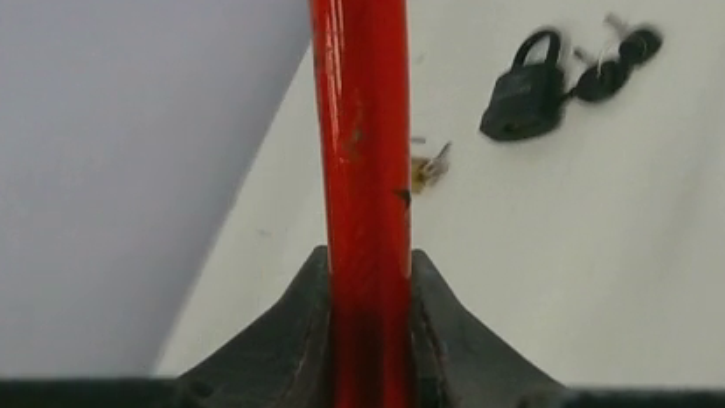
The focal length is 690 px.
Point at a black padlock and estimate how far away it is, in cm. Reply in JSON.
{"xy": [527, 100], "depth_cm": 45.8}
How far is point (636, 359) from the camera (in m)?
0.343
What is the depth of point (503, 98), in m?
0.476
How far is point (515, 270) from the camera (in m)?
0.434
